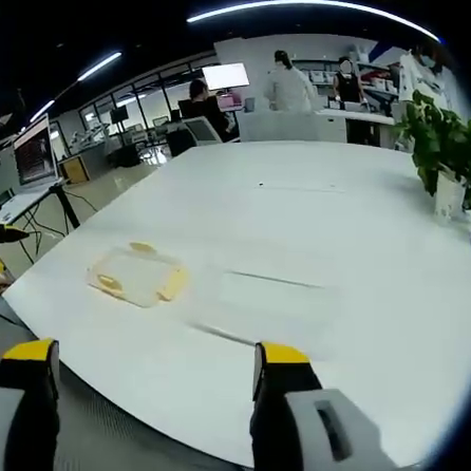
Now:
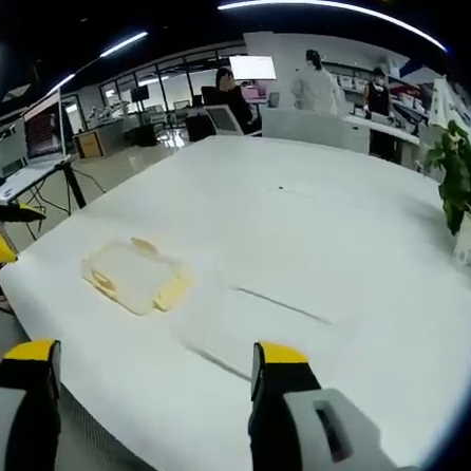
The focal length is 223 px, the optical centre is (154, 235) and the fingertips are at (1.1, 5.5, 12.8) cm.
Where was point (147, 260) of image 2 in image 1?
[147, 260]
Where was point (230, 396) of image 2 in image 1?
[236, 364]
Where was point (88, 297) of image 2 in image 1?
[95, 299]
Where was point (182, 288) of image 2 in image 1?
[183, 279]
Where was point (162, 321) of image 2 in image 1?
[167, 309]
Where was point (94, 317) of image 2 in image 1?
[103, 315]
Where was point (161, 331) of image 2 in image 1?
[167, 318]
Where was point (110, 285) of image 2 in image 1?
[116, 285]
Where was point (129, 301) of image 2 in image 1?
[135, 297]
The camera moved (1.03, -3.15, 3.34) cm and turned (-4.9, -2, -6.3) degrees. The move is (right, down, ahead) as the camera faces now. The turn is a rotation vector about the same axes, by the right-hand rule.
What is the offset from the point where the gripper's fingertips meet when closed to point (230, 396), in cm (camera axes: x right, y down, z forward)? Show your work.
Match in image 1: (236, 364)
Lens distortion: too large to triangulate
Depth ~ 17.4 cm
Right of the camera ~ 7.8 cm
Down from the camera ~ 16.4 cm
Offset = (right, down, depth) - fingertips = (7.8, 16.4, 17.4) - (1.1, 5.5, 12.8) = (6.7, 10.9, 4.6) cm
Is that point where the fingertips would close? no
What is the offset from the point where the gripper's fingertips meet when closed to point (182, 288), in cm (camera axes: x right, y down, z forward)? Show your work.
Match in image 1: (183, 279)
Lens distortion: small
Without the rotation = (183, 279) rotated by (4.9, 2, 6.3) degrees = (187, 263)
Shift in y = 263 - 288 = -25 px
Pixels from centre = 263 - 235 = 28 px
Depth = (focal length * move down - pixels from centre * move ahead) / shift = (223 * (-3.15) - 28 * 3.34) / (-25) = (-702.45 - 93.52) / (-25) = -795.97 / (-25) = 31.8 cm
Right of the camera ~ 4.1 cm
Down from the camera ~ 7.7 cm
Offset = (right, down, depth) - fingertips = (4.1, 7.7, 31.8) - (1.1, 5.5, 12.8) = (3.0, 2.2, 19.0) cm
Is that point where the fingertips would close? no
